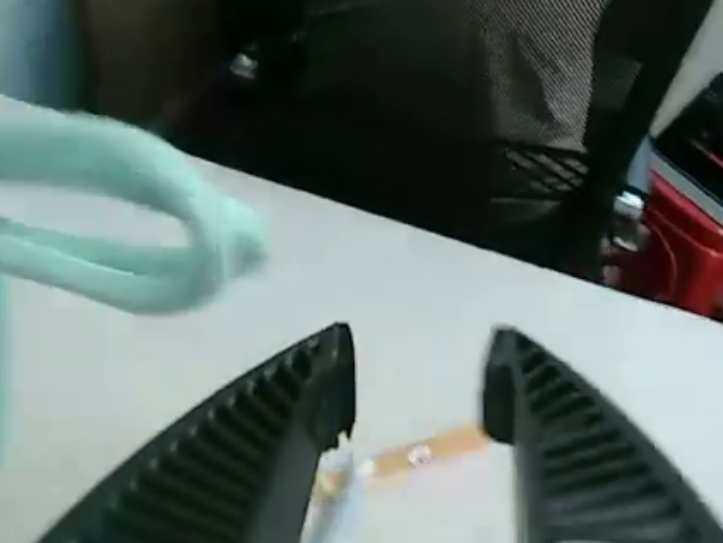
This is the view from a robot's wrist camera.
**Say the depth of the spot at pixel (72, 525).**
Looks like 84 mm.

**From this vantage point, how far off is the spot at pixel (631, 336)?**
About 548 mm.

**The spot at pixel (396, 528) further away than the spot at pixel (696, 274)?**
nope

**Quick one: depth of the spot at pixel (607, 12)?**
It's 718 mm away.

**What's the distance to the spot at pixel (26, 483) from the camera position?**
Depth: 395 mm.

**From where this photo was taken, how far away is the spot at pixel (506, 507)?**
Roughly 431 mm from the viewpoint.

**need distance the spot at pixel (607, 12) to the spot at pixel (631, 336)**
That's roughly 342 mm.

